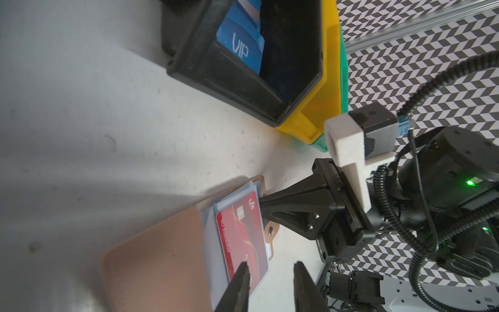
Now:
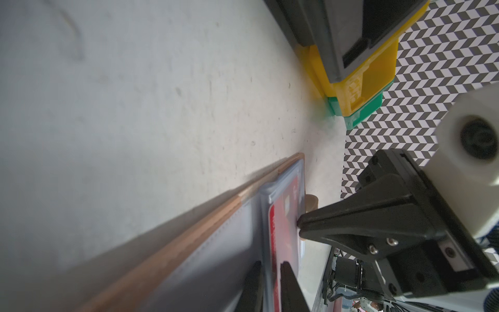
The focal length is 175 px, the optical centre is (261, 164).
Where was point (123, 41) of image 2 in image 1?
[132, 139]
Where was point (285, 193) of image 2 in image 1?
[236, 204]
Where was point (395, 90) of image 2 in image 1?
hidden
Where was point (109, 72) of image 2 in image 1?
[127, 152]
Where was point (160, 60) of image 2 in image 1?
[148, 142]
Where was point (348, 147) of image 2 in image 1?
hidden
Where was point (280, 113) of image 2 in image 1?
[233, 152]
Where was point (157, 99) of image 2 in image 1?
[146, 159]
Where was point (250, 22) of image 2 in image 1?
[202, 108]
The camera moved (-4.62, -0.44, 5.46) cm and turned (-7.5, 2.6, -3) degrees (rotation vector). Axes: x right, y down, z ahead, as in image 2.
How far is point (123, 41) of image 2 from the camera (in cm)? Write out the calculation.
In image 1: (132, 139)
Lens distortion: small, but non-square pixels can throw off triangulation
Depth by eye ~ 3.8 cm
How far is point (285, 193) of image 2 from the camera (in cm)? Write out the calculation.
In image 1: (236, 204)
Lens distortion: small
Corrected for the turn = (236, 204) rotated by (7.5, -2.6, 3) degrees = (227, 179)
Parallax in x = 227 - 285 = -58 px
Pixels from centre = 227 - 261 = -34 px
Depth = (focal length * move right - pixels from centre * move ahead) / parallax = (175 * (-4.62) - (-34) * 5.46) / (-58) = (-808.5 - (-185.64)) / (-58) = -622.86 / (-58) = 10.7 cm
